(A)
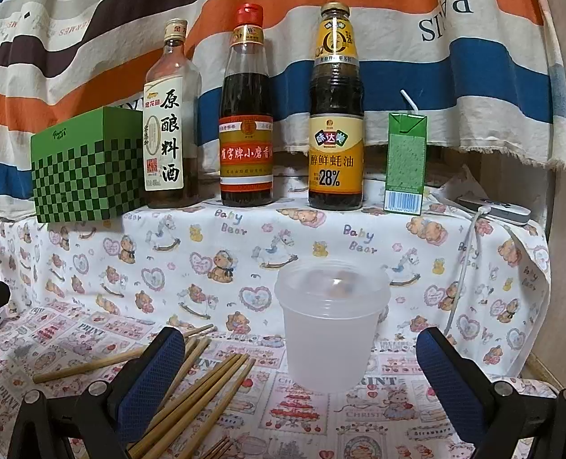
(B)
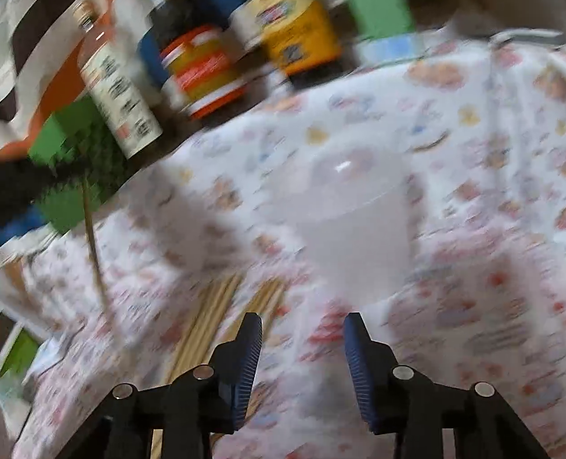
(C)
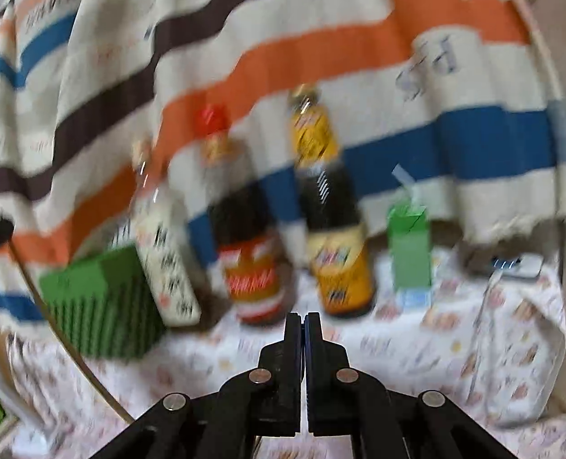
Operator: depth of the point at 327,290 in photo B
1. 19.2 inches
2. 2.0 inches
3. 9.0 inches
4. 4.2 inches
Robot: 3. 9.0 inches
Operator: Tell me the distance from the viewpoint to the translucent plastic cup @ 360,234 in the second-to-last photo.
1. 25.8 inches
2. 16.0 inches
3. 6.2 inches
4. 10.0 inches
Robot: 3. 6.2 inches
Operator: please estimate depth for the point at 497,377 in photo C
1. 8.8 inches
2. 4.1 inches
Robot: 1. 8.8 inches
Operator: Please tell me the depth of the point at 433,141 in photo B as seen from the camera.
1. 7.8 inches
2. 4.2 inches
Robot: 1. 7.8 inches
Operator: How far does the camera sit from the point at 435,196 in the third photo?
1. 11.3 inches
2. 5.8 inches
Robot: 1. 11.3 inches
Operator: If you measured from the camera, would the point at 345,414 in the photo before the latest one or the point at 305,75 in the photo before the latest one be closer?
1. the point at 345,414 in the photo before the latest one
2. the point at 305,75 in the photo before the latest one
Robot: 1. the point at 345,414 in the photo before the latest one
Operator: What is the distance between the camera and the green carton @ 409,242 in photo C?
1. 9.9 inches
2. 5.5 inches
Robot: 1. 9.9 inches
